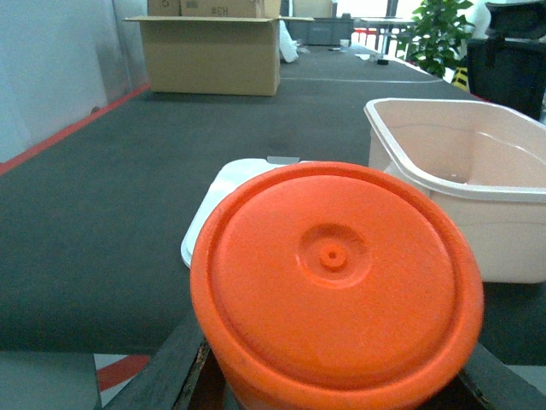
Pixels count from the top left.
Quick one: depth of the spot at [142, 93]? 1256 mm.
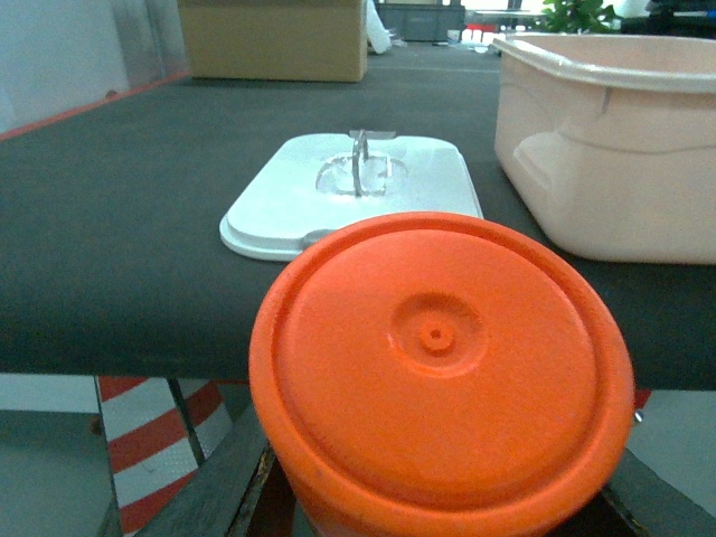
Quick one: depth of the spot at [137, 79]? 1120 mm.
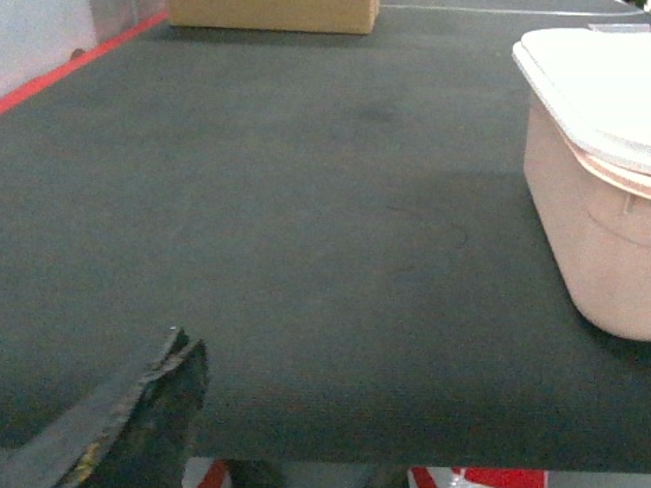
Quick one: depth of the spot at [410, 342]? 415 mm.
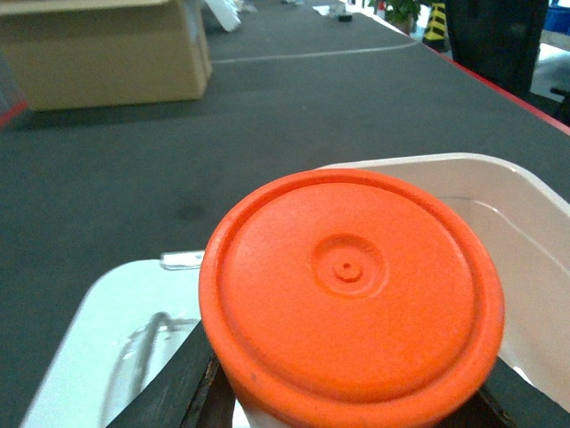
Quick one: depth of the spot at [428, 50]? 1219 mm.
